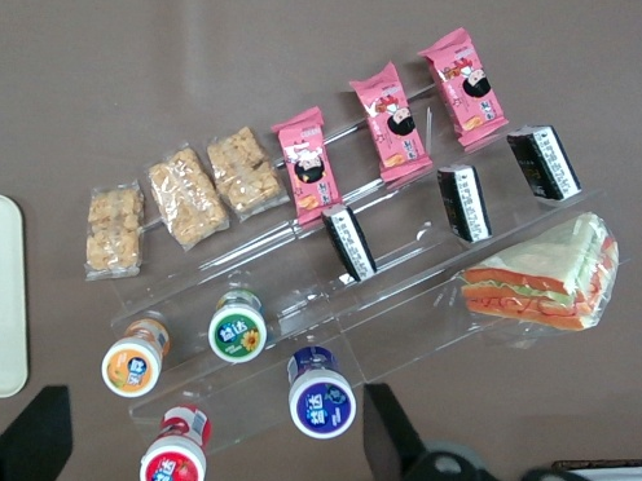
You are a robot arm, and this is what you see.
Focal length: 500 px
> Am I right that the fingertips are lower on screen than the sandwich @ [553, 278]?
Yes.
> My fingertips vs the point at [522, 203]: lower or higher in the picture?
The fingertips are lower in the picture.
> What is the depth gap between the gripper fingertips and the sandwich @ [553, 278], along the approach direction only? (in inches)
The sandwich @ [553, 278] is 9.2 inches ahead.
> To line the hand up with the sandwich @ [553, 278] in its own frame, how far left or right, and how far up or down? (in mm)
Shift 245 millimeters to the right and 24 millimeters down.
